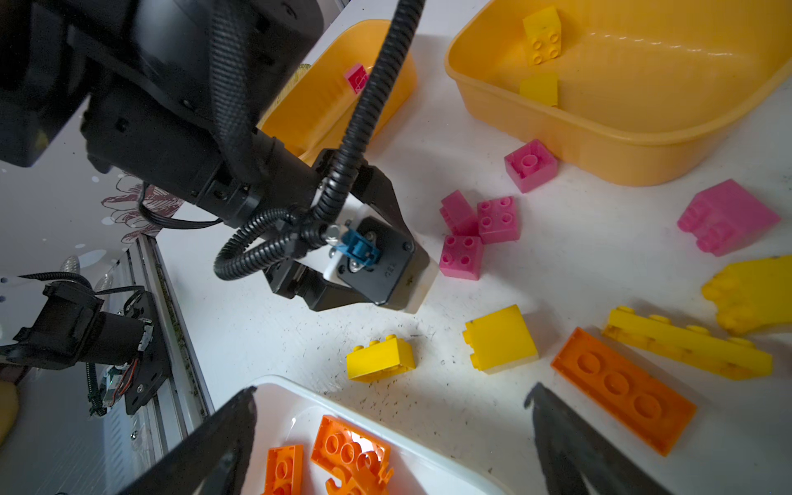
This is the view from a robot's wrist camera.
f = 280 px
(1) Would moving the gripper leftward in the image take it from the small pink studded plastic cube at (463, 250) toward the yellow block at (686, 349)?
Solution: no
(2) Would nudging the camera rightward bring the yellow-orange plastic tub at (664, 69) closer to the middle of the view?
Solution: yes
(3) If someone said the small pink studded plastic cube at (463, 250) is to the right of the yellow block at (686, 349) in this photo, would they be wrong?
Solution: yes
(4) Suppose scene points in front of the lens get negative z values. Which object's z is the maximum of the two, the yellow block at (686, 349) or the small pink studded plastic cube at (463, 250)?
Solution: the yellow block
